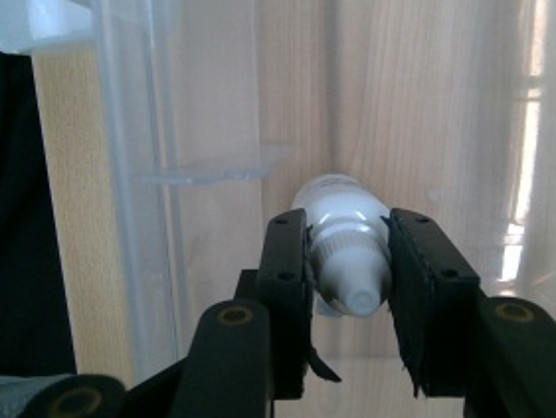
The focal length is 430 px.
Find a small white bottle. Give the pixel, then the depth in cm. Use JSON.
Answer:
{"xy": [343, 238], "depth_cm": 9.3}

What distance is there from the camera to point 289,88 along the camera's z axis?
0.163 metres

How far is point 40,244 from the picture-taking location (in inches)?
10.09

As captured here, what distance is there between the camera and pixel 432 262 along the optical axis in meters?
0.074

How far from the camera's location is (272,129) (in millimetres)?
168

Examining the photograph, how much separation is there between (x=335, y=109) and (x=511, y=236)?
3.42 inches

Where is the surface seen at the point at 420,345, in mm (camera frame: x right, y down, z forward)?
(25, 24, 73)

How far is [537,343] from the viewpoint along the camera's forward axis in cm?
5.8

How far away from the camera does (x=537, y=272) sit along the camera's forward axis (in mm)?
167

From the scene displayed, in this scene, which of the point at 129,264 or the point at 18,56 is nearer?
the point at 129,264

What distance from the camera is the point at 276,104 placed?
6.52 inches

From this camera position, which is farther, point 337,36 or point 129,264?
point 129,264

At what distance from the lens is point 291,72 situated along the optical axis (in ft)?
0.532

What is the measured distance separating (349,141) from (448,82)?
4.2cm

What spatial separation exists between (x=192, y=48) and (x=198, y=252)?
8.1 centimetres

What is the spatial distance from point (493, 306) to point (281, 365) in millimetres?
38

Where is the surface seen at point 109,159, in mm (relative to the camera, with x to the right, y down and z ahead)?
(-67, -20, 179)
